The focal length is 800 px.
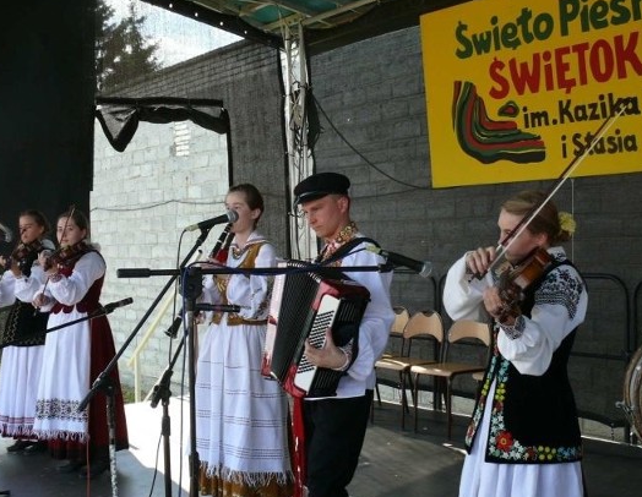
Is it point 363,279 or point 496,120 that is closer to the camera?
point 363,279

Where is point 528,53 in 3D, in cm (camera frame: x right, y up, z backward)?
(145, 137, -566)

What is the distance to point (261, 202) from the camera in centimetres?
414

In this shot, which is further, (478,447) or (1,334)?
(1,334)

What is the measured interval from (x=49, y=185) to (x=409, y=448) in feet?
10.7

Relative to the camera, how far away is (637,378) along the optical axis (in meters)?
4.14

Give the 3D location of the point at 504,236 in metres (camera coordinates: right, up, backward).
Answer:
(0.60, 0.04, -2.64)

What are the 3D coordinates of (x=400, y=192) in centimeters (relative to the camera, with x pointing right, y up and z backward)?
(68, 48, -687)

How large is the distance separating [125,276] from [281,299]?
2.54 feet

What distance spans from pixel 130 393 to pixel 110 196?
2.26 m

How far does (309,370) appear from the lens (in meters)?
2.78

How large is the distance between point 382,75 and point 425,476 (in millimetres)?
3535

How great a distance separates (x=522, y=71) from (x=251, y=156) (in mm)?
2438

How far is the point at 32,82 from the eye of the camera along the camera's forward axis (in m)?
5.87

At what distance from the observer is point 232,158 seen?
707 cm

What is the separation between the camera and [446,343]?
637cm

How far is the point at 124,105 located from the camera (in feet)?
20.7

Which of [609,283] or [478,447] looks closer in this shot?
[478,447]

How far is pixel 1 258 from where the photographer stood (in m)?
5.39

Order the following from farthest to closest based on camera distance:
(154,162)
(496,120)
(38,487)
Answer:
1. (154,162)
2. (496,120)
3. (38,487)

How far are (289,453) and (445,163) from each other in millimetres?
3087

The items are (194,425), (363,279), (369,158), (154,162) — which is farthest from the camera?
(154,162)

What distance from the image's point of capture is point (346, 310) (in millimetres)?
2715
